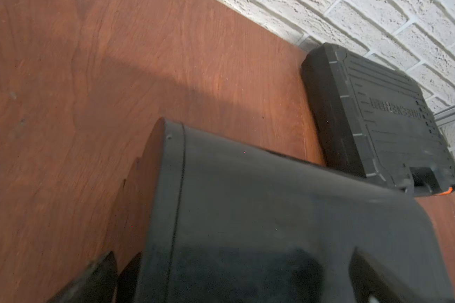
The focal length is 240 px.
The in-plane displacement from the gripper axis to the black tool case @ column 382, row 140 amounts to 245 mm right and 114 mm down.
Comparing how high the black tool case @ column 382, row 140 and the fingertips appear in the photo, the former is higher.
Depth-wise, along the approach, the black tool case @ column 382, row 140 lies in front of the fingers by 277 mm.
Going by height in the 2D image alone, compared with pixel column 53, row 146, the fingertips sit lower.
